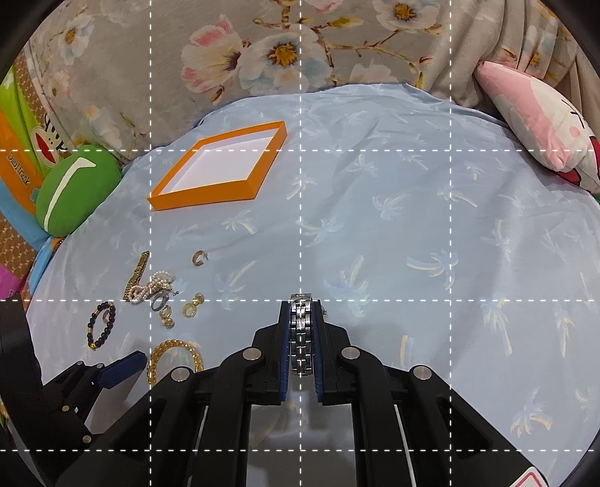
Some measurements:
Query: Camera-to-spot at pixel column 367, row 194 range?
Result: about 0.255m
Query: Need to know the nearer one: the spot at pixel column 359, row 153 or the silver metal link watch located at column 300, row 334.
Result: the silver metal link watch located at column 300, row 334
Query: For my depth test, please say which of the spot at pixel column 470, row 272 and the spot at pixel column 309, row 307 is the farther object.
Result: the spot at pixel column 470, row 272
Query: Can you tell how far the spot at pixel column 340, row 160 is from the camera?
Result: about 0.320m
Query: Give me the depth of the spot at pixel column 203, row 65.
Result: about 0.386m
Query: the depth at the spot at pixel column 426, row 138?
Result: about 0.337m
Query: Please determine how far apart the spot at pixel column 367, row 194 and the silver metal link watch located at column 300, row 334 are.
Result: about 0.201m
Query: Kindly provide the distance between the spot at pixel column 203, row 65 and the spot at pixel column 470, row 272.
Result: about 0.648m
